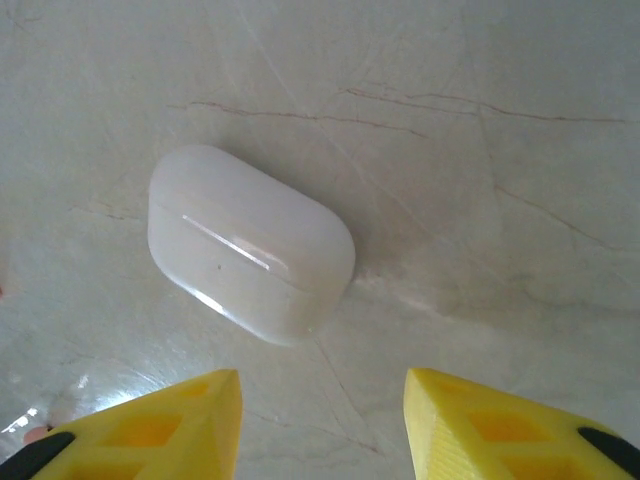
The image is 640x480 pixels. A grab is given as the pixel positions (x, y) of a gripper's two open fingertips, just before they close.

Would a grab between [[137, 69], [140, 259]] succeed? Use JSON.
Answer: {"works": false, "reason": "misses"}

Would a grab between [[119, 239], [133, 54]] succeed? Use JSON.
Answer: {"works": false, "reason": "misses"}

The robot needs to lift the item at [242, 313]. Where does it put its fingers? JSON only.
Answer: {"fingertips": [[149, 164], [368, 323]]}

